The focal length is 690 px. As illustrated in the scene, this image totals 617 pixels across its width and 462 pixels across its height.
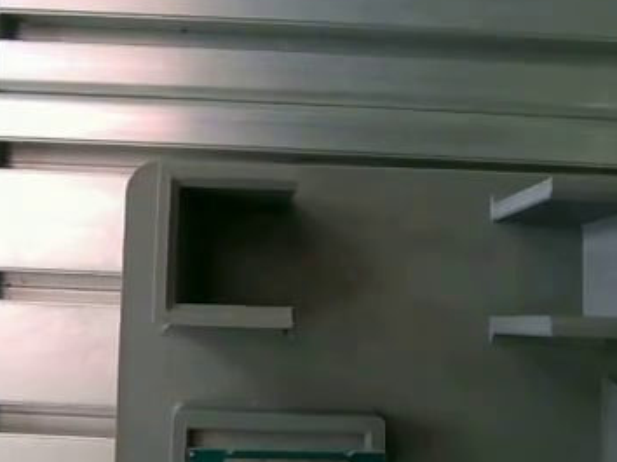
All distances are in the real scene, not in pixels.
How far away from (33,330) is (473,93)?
0.152 metres

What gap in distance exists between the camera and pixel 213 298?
0.198 meters

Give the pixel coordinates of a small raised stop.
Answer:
(276,433)

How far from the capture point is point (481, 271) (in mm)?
207

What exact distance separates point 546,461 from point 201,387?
10.2 cm

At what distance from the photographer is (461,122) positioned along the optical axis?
0.717 ft

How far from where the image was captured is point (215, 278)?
0.198 meters

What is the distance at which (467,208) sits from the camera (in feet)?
0.687

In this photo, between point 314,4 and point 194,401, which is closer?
point 194,401

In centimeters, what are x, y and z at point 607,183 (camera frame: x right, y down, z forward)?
(7.2, -1.1, 17.5)

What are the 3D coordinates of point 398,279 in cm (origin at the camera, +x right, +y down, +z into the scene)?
(2.6, 1.4, 20.5)

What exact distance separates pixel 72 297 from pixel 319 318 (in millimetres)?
75

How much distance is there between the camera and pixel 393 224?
0.678ft

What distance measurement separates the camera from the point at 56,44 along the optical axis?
0.689 ft

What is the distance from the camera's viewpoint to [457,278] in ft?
0.677

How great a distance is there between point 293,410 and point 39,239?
0.091m

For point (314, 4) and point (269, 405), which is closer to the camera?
point (269, 405)
